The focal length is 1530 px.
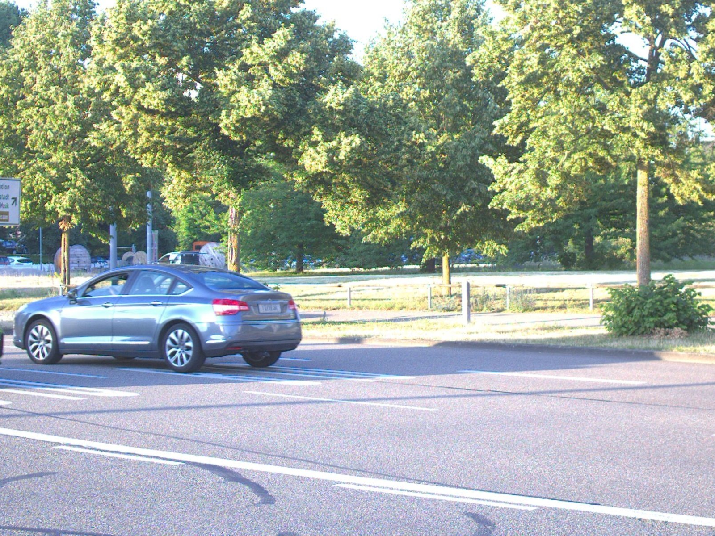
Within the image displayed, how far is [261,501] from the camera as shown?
31.4ft

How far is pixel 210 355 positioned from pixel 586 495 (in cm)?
1095

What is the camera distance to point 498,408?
15793mm

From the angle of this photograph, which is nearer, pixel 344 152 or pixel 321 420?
pixel 321 420

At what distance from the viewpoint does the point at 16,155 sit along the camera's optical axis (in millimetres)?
44829

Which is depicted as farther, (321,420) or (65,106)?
(65,106)

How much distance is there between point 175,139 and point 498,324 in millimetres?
8154

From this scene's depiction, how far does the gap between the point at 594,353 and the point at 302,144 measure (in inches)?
405

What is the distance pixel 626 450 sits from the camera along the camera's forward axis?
40.8 ft

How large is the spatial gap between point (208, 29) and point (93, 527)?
960 inches

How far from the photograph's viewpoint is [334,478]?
1057cm

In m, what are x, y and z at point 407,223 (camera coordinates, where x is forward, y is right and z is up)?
(39.69, 1.31, 1.14)

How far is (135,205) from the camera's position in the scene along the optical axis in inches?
1813

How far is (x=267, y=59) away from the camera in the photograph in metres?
32.0

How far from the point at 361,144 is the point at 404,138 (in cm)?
151

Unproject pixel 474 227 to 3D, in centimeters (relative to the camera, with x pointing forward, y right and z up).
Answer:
(4053, 309, 106)

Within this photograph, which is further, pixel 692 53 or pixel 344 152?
pixel 344 152

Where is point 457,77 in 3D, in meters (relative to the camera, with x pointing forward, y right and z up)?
(38.51, 2.51, 4.75)

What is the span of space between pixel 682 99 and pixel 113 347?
1041cm

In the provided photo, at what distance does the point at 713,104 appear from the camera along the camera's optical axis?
25.4m

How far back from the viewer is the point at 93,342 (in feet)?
71.2

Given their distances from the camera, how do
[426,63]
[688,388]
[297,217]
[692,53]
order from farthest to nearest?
[297,217], [426,63], [692,53], [688,388]

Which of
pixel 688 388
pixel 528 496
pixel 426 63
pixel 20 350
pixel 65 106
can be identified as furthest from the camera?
pixel 65 106
